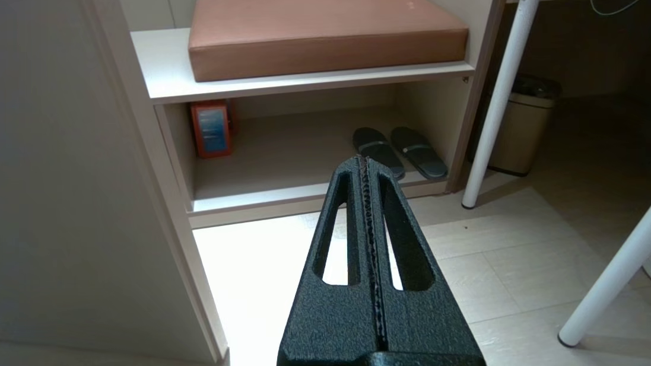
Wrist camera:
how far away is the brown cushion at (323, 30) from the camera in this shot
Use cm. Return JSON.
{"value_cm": 95}

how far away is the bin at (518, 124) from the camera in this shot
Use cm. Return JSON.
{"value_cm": 126}

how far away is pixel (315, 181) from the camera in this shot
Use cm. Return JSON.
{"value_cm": 123}

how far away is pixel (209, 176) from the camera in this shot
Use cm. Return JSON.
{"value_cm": 124}

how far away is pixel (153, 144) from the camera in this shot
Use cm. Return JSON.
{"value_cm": 50}

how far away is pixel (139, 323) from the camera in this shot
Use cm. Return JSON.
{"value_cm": 75}

